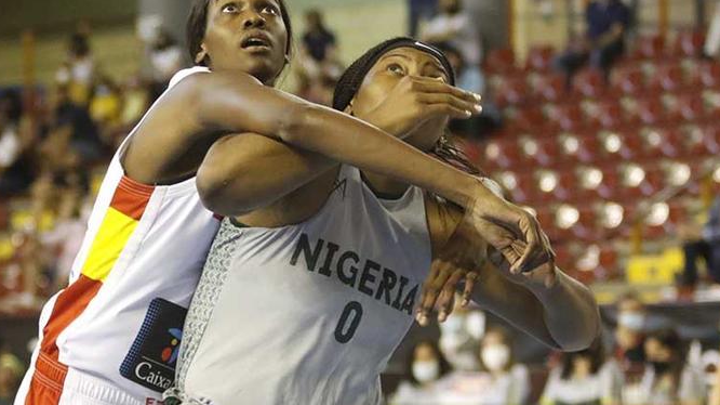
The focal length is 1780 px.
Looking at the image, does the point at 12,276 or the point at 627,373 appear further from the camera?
the point at 12,276

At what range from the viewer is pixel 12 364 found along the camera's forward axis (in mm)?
13454

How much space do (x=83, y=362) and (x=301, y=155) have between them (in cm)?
134

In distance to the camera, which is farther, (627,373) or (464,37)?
(464,37)

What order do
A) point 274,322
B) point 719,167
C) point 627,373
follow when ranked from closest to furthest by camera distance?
point 274,322
point 627,373
point 719,167

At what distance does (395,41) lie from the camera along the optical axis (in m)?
3.52

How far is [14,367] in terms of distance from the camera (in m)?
13.4

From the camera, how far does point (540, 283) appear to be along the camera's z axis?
139 inches

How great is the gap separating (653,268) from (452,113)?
11.3 meters

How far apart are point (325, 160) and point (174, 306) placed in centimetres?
106

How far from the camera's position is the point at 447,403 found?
1131cm

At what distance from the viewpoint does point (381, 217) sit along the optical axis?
3547 millimetres

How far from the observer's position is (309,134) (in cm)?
322

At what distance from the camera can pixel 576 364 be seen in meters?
10.6

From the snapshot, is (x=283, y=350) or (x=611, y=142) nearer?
(x=283, y=350)

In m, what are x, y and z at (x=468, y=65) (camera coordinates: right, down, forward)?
(1.08, -1.36, 17.67)

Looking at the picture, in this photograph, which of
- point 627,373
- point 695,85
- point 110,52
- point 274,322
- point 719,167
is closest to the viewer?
point 274,322

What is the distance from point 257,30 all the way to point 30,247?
13.3 metres

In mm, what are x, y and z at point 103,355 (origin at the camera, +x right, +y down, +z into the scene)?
(-626, 373, 4344)

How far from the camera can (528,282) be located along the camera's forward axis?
140 inches

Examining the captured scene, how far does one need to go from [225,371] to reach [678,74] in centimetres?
1440

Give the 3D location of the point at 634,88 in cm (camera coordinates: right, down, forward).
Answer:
(270, -112, 1748)

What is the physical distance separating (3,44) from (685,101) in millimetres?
15220
